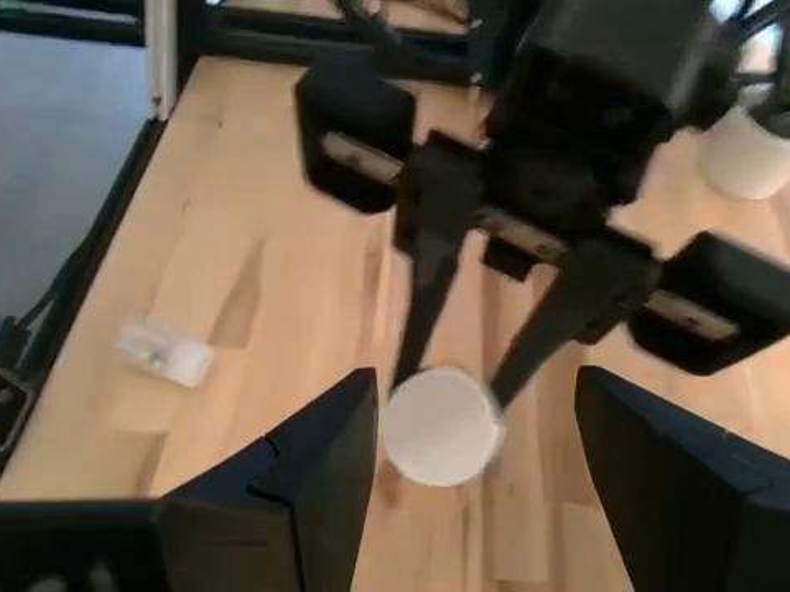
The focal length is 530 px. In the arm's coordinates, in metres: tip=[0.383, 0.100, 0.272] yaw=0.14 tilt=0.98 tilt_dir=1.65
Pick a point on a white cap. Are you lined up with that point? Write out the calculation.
White cap: pixel (441, 413)
Spot straight below the gripper: (471, 428)
Error right in the image ≈ -0.007 m
Error up in the image ≈ 0.003 m
Image right, in the arm's axes = (cos(yaw), sin(yaw)) = (cos(0.14), sin(0.14)) = (0.990, 0.140)
Image up, in the arm's axes = (-sin(yaw), cos(yaw)) = (-0.140, 0.990)
Move = error right × image right + error up × image up = -0.007 × (0.990, 0.140) + 0.003 × (-0.140, 0.990) = (-0.007, 0.002) m
Goal = tip + move = (0.383, 0.100) + (-0.007, 0.002) = (0.376, 0.102) m
Length of the move = √((-0.007)² + 0.002²) = 0.007 m
Lined up (within 0.02 m)? 0.007 < 0.02, so yes
